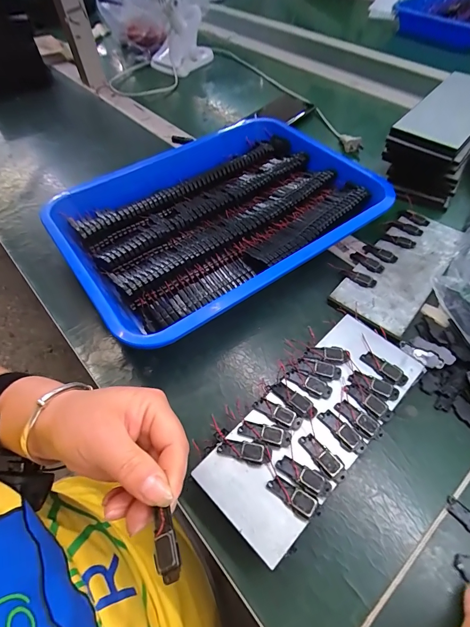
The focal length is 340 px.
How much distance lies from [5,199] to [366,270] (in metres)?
0.514

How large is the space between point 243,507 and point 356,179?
39.0cm

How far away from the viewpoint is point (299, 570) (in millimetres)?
234

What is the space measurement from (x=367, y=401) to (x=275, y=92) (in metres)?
0.635

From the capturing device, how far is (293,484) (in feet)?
0.778

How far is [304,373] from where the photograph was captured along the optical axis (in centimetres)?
28.8

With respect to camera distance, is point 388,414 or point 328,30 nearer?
point 388,414

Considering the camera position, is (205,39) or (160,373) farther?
(205,39)

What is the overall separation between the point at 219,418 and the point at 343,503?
0.116 meters

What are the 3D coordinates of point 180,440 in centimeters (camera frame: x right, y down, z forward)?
(-3.5, 8.2, 22.1)

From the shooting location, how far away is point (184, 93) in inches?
29.73

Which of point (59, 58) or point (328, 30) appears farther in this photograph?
point (328, 30)

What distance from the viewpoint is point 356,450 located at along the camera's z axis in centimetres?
25.1

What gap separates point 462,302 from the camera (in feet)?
1.086

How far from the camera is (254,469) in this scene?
247 millimetres

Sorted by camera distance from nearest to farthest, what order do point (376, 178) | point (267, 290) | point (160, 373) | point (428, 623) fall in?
point (428, 623), point (160, 373), point (267, 290), point (376, 178)

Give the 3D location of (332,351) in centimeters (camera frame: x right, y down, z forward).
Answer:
(8.6, 3.3, 29.8)

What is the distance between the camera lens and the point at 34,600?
0.195 m

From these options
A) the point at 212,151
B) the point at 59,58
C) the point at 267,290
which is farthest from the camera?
the point at 59,58

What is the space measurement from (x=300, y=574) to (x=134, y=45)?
105.3 centimetres

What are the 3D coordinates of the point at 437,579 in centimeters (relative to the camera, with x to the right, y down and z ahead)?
(13.7, 18.0, 22.9)

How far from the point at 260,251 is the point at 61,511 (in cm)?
30.6

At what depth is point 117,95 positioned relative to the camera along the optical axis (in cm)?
73.6
